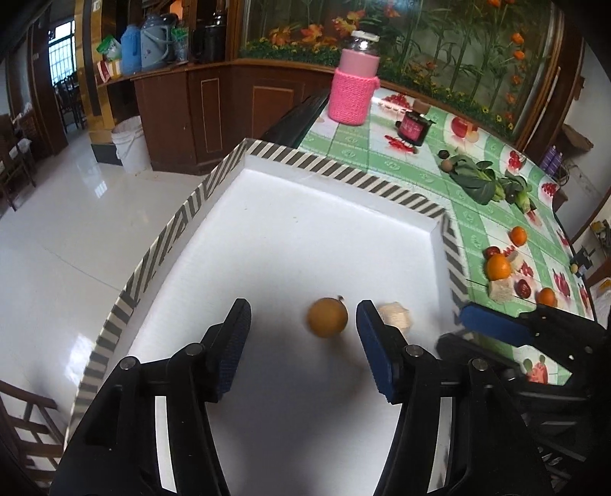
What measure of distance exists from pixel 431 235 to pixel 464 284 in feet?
0.271

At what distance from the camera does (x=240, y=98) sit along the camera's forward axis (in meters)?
1.094

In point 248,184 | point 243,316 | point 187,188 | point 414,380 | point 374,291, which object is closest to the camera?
point 414,380

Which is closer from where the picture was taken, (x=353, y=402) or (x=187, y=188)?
(x=353, y=402)

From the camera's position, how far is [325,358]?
141 mm

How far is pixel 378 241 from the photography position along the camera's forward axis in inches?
8.37

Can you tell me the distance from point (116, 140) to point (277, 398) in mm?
1832

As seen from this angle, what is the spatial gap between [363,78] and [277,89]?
0.942 metres

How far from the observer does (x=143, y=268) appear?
113mm

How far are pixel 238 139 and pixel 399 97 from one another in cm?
111.9

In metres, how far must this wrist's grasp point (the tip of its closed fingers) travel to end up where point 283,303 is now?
0.032

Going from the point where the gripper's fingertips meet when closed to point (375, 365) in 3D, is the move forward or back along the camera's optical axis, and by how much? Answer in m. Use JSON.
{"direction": "back", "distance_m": 0.045}

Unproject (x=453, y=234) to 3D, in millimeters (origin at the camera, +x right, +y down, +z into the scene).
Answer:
(144, -14, 192)

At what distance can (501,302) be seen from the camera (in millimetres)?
191

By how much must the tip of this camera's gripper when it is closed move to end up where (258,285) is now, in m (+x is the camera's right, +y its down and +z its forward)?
(-0.031, -0.010, 0.033)

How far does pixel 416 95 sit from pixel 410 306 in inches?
47.96

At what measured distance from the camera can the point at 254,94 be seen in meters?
1.073

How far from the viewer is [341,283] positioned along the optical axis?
0.178 metres

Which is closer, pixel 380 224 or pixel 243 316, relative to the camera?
pixel 243 316

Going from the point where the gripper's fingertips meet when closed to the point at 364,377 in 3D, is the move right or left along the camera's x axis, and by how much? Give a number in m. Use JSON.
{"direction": "right", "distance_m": 0.041}

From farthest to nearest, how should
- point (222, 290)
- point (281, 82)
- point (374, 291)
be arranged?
point (281, 82)
point (374, 291)
point (222, 290)

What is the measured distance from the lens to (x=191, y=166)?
4.352 feet

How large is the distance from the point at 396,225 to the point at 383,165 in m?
0.135

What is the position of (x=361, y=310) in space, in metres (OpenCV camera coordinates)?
(0.029, 0.030, 0.112)

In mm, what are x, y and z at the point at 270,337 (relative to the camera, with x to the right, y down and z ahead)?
(-21, 56, 144)

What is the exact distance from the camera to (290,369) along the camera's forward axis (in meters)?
0.134

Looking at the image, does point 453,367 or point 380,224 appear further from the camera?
point 380,224
